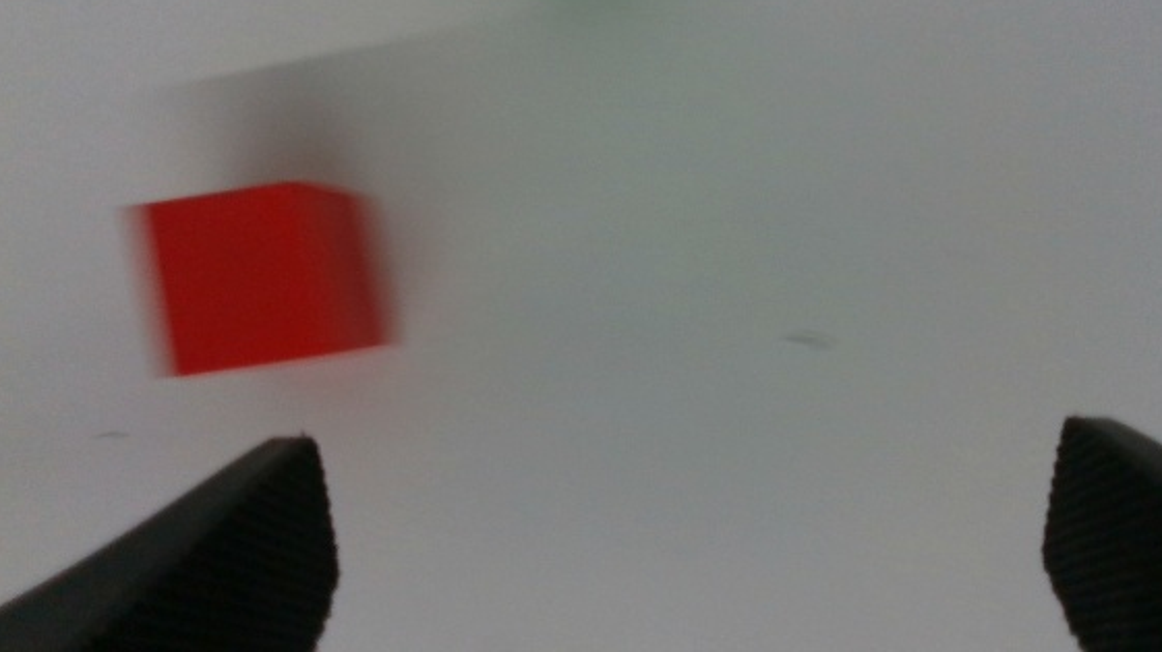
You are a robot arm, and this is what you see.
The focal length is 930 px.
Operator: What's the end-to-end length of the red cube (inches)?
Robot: 2.8
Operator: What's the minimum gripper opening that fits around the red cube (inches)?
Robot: 1.9
